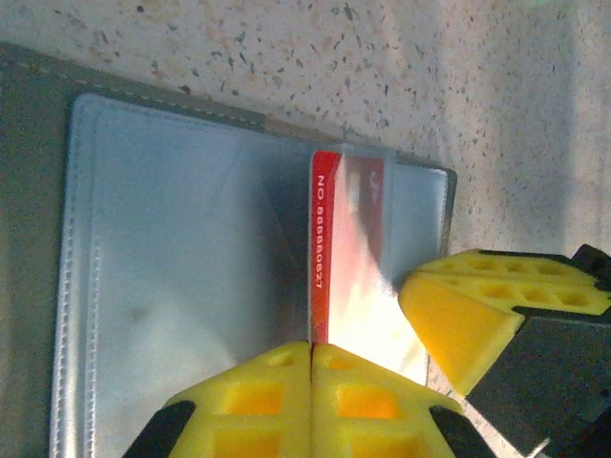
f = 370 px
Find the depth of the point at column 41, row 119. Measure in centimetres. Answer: Around 7 cm
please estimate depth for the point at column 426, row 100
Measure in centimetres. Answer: Around 15 cm
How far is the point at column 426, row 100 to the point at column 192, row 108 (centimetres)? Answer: Around 10 cm
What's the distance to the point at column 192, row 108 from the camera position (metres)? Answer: Around 0.09 m
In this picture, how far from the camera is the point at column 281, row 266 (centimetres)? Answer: Around 11 cm
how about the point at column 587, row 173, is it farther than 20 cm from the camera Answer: Yes
